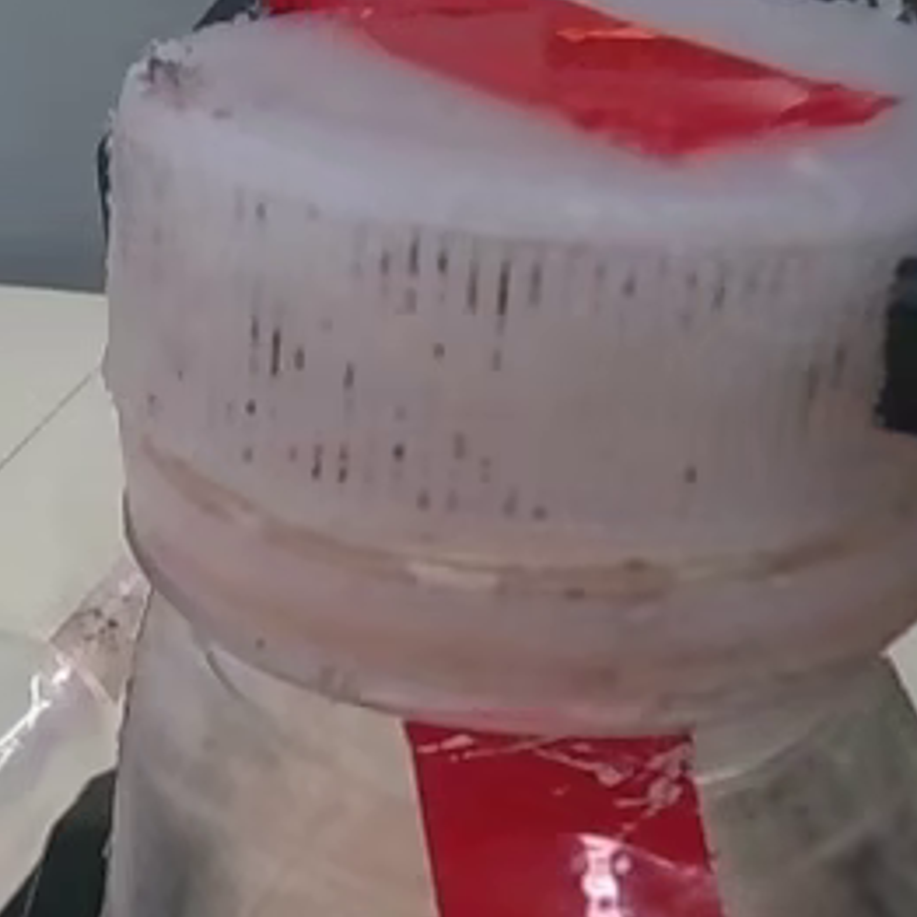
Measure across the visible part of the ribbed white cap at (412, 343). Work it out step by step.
Actual size ≈ 3.2 cm
Edge pixels: (113, 333), (879, 361)
Size in the image = √((879 - 113)² + (361 - 333)²) = 767 px
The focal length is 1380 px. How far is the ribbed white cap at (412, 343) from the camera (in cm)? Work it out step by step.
Depth = focal length × actual size / size in the image = 1380 × 3.2 / 767 = 5.8 cm
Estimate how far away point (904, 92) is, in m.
0.063
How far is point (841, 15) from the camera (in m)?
0.072
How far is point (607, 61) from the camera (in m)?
0.064
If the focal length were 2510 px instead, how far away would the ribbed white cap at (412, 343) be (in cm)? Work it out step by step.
Depth = focal length × actual size / size in the image = 2510 × 3.2 / 767 = 10.5 cm
